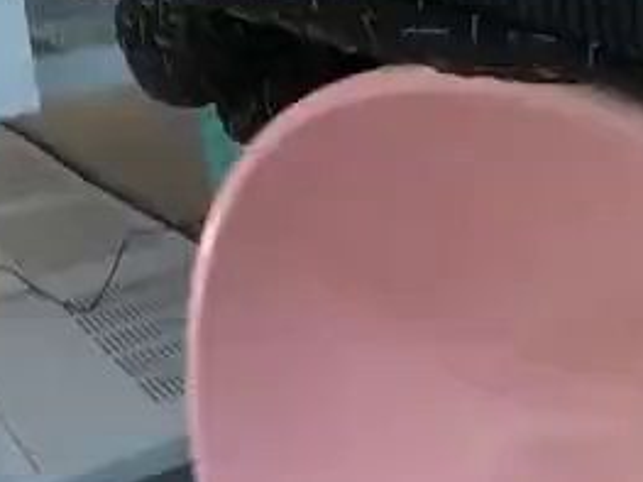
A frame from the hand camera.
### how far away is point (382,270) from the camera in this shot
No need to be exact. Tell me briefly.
Maybe 13cm.

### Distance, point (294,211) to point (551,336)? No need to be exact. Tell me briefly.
Approximately 4cm.

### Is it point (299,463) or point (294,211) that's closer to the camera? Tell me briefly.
Point (294,211), it seems.

